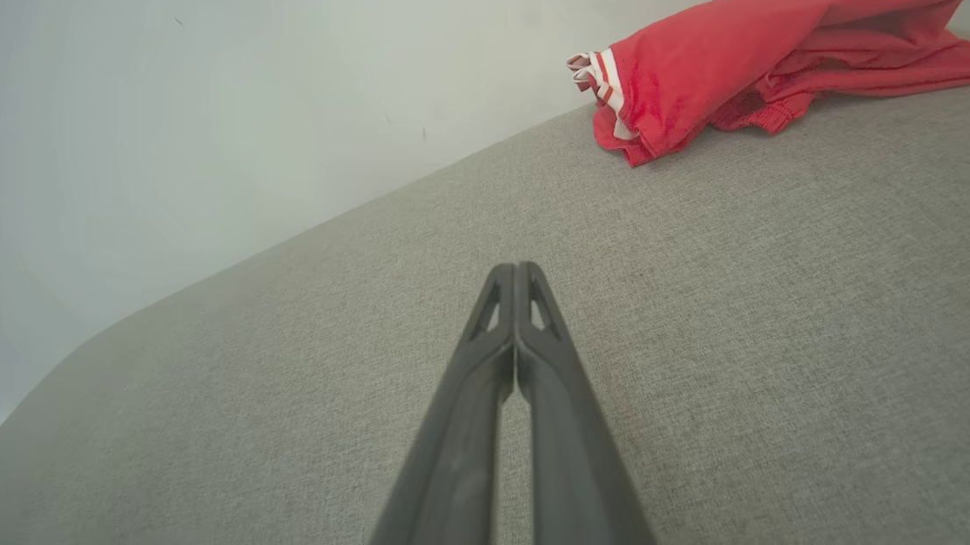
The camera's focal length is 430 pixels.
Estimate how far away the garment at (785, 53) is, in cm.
23.8
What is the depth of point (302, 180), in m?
0.62
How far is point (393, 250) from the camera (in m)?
0.34
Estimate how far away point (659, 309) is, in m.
0.20
